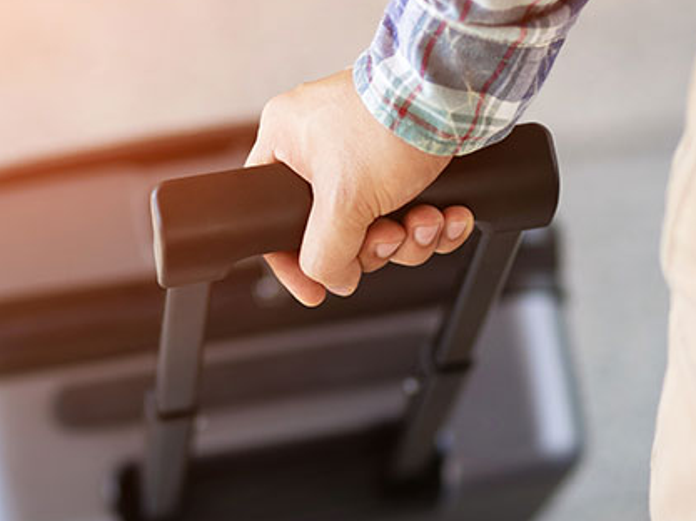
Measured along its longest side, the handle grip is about 21.0 centimetres.
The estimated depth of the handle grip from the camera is 89.2 centimetres.
